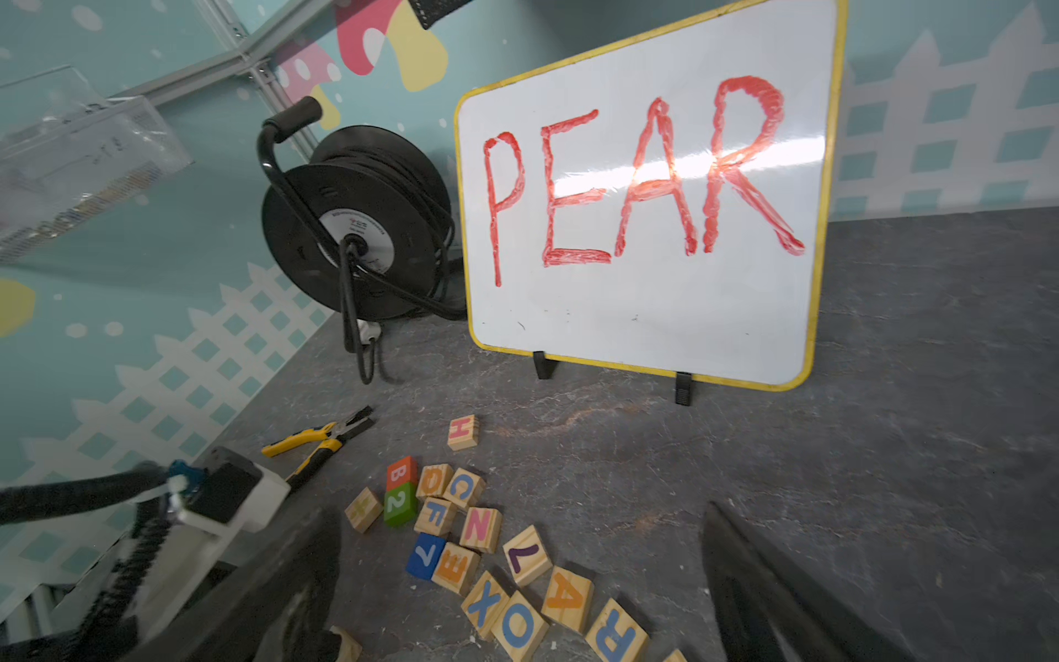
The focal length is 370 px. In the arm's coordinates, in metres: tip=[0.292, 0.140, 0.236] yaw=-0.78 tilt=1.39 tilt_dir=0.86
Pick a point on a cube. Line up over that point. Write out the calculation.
Cube: pixel (568, 598)
Going straight down, the gripper lands: below the image
Offset right in the image: about -0.045 m
Offset up in the image: about 0.053 m
Image right, in the arm's axes = (cos(yaw), sin(yaw)) = (cos(-0.78), sin(-0.78)) = (0.711, -0.703)
Image up, in the arm's axes = (-sin(yaw), cos(yaw)) = (0.703, 0.711)
Move = offset right * image right + offset up * image up = -0.045 * (0.711, -0.703) + 0.053 * (0.703, 0.711) = (0.005, 0.069) m
Target = tip + move = (0.292, 0.140) + (0.005, 0.069) = (0.297, 0.209) m
Length of the move = sqrt(0.005^2 + 0.069^2) = 0.069 m
Lined up already (within 0.02 m)? 0.069 >= 0.02, so no
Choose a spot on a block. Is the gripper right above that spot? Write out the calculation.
Block: pixel (524, 550)
Going straight down, the gripper lands: below the image
Offset right in the image: about -0.079 m
Offset up in the image: about 0.088 m
Image right, in the arm's axes = (cos(yaw), sin(yaw)) = (cos(-0.78), sin(-0.78)) = (0.711, -0.703)
Image up, in the arm's axes = (-sin(yaw), cos(yaw)) = (0.703, 0.711)
Move = offset right * image right + offset up * image up = -0.079 * (0.711, -0.703) + 0.088 * (0.703, 0.711) = (0.006, 0.118) m
Target = tip + move = (0.292, 0.140) + (0.006, 0.118) = (0.298, 0.258) m
Length of the move = sqrt(0.006^2 + 0.118^2) = 0.118 m
Lined up (within 0.02 m)? 0.118 >= 0.02, so no
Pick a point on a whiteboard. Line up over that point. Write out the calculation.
Whiteboard: pixel (656, 304)
Going straight down, the gripper lands: below the image
Offset right in the image: about 0.081 m
Offset up in the image: about 0.241 m
Image right, in the arm's axes = (cos(yaw), sin(yaw)) = (cos(-0.78), sin(-0.78)) = (0.711, -0.703)
Image up, in the arm's axes = (-sin(yaw), cos(yaw)) = (0.703, 0.711)
Move = offset right * image right + offset up * image up = 0.081 * (0.711, -0.703) + 0.241 * (0.703, 0.711) = (0.227, 0.114) m
Target = tip + move = (0.292, 0.140) + (0.227, 0.114) = (0.519, 0.254) m
Length of the move = sqrt(0.227^2 + 0.114^2) = 0.254 m
Lined up already (within 0.02 m)? 0.254 >= 0.02, so no
